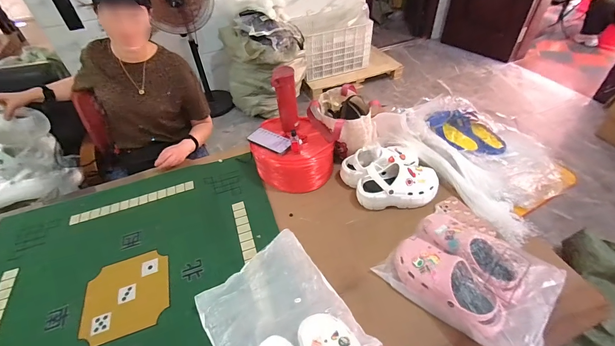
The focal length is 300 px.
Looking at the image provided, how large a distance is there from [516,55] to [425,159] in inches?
81.15

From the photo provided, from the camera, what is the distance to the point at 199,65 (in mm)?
2114

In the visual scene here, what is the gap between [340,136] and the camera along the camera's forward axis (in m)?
0.939

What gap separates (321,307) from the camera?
0.697 metres

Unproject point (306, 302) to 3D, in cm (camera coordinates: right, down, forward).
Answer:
(-0.3, 30.7, 71.3)

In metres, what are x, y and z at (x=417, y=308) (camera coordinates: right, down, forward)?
(0.257, 0.317, 0.699)

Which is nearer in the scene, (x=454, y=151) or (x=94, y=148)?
(x=454, y=151)

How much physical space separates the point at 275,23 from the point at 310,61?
1.338 ft

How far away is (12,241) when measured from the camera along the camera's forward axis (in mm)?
876

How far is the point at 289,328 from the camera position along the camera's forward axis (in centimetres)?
68.4

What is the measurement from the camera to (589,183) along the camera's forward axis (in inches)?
62.04

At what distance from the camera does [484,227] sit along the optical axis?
817 millimetres

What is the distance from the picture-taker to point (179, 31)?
6.275 feet

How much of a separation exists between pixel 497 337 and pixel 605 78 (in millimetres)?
2341

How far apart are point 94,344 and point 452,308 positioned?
803 millimetres

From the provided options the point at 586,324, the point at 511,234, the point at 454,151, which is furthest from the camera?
the point at 454,151

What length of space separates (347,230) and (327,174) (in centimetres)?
21.9

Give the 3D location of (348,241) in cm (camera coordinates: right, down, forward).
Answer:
(11.2, 18.9, 82.3)

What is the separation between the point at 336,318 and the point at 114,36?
105.2cm

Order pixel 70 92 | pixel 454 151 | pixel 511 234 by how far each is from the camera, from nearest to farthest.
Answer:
pixel 511 234 < pixel 454 151 < pixel 70 92

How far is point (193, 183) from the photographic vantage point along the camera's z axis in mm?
1014

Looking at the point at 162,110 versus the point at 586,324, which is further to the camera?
the point at 162,110

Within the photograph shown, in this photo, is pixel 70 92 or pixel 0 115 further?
pixel 70 92
